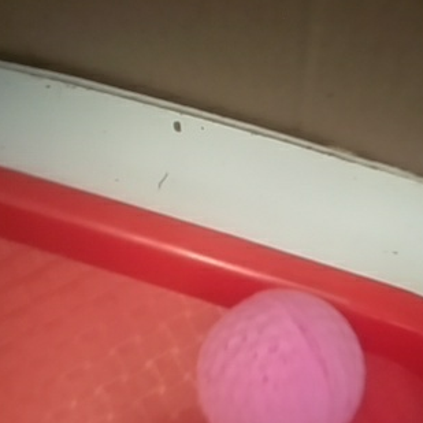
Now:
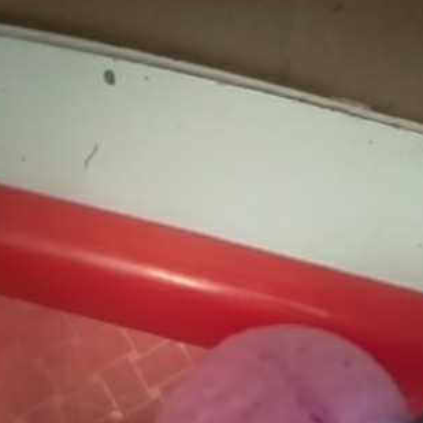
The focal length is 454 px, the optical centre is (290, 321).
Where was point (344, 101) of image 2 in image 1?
[338, 149]
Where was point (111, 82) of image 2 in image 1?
[178, 130]
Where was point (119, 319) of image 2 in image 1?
[180, 289]
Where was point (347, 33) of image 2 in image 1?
[337, 109]
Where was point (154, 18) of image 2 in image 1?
[211, 91]
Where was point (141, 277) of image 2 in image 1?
[199, 261]
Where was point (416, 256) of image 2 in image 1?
[382, 258]
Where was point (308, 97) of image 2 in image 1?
[313, 145]
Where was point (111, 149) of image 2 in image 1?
[177, 176]
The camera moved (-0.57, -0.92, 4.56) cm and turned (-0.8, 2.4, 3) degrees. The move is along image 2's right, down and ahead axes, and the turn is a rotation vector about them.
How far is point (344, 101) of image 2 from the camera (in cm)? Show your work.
In image 1: (338, 149)
Lens distortion: small
Corrected for the turn = (338, 149) rotated by (0.8, -2.4, -3) degrees = (310, 140)
Parallax in y = 140 - 101 = 39 px
Pixels from centre = 140 - 321 = -181 px
Depth = (focal length × move down - pixels from centre × move ahead) / parallax = (454 × (-0.92) - (-181) × 4.56) / 39 = (-417.68 - (-825.36)) / 39 = 407.68 / 39 = 10.5 cm
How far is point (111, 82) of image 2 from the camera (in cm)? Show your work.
In image 1: (178, 130)
Lens distortion: too large to triangulate
Depth by eye ≈ 9.9 cm
